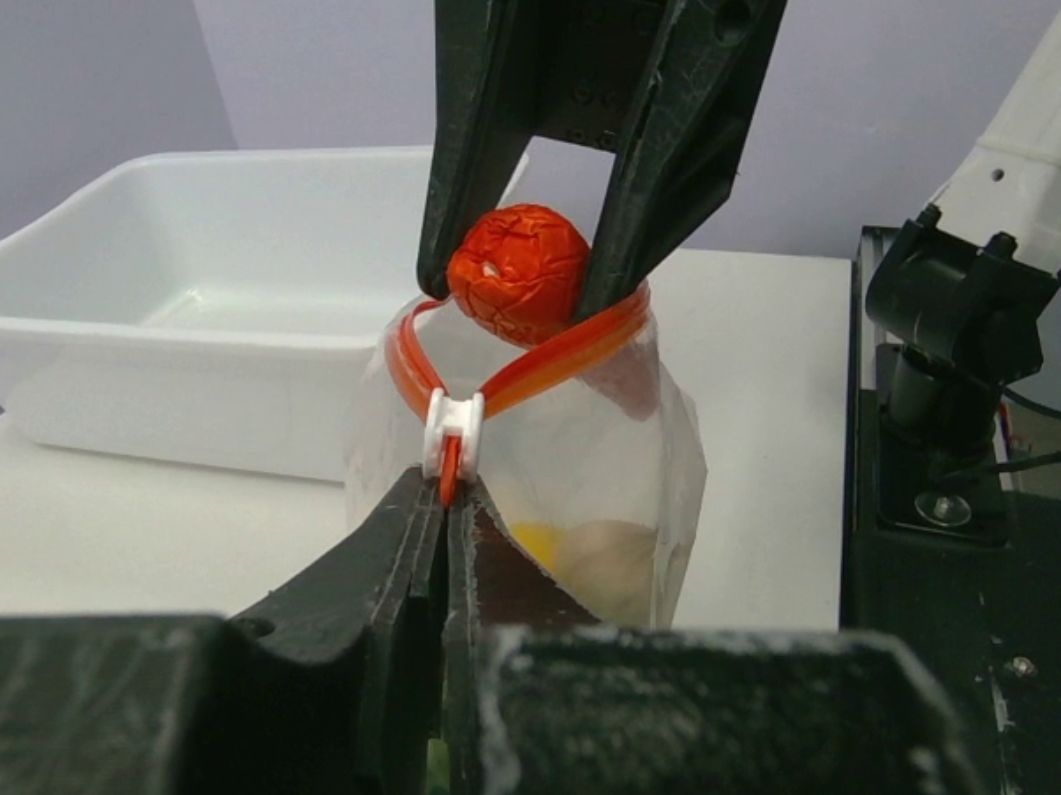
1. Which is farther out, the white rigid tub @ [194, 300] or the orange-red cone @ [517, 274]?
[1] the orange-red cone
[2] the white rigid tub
2
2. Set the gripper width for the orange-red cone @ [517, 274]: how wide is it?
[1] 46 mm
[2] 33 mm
2
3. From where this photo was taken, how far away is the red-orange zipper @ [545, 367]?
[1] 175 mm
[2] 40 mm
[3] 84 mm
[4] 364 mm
1
